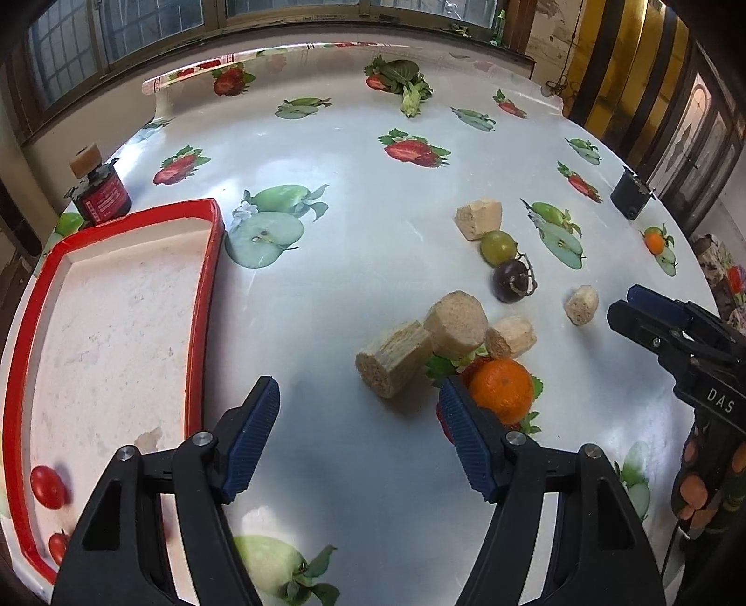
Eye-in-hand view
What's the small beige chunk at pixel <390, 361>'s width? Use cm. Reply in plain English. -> Just about 2.4 centimeters.
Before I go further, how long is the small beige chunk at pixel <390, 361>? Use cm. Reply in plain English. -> Around 4.1 centimeters, longest side.
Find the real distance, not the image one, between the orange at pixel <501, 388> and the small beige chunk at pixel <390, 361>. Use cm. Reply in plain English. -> I get 5.7 centimeters.
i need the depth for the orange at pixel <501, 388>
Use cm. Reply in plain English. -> I'd say 12.2 centimeters.
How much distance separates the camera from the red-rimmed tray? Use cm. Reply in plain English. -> Roughly 19.4 centimeters from the viewpoint.
